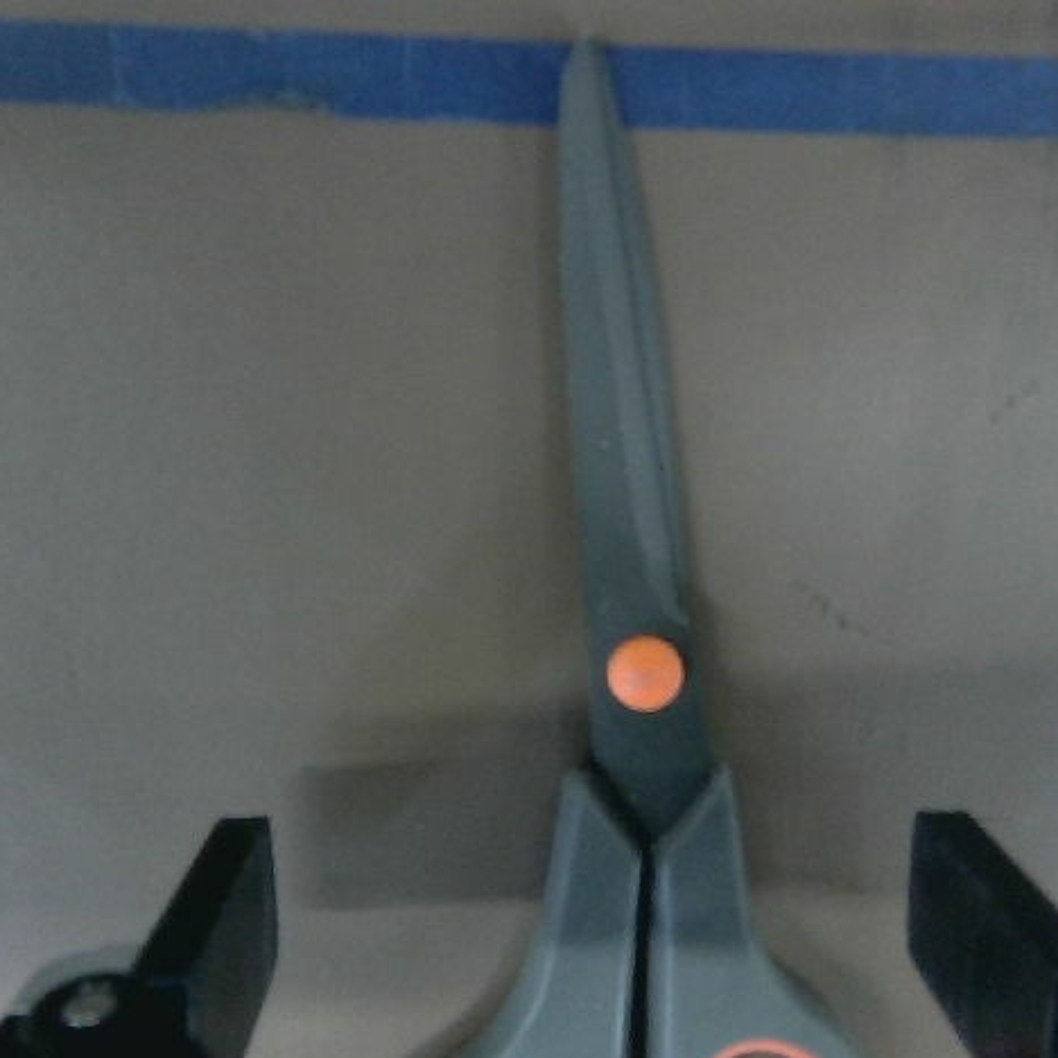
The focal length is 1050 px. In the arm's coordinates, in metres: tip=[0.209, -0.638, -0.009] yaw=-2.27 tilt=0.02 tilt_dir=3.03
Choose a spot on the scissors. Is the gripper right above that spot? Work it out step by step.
Scissors: pixel (649, 984)
Going straight down, the gripper lands at: (584, 921)
Offset right in the image ≈ 0.008 m
Offset up in the image ≈ -0.003 m
Image right, in the arm's axes = (cos(yaw), sin(yaw)) = (cos(-2.27), sin(-2.27)) = (-0.644, -0.765)
Image up, in the arm's axes = (-sin(yaw), cos(yaw)) = (0.765, -0.644)
Move = offset right * image right + offset up * image up = 0.008 * (-0.644, -0.765) + (-0.003) * (0.765, -0.644) = (-0.007, -0.004) m
Target = tip + move = (0.209, -0.638) + (-0.007, -0.004) = (0.202, -0.642) m
Distance to move = sqrt((-0.007)^2 + (-0.004)^2) = 0.008 m
Lined up (within 0.02 m)? 0.008 < 0.02, so yes
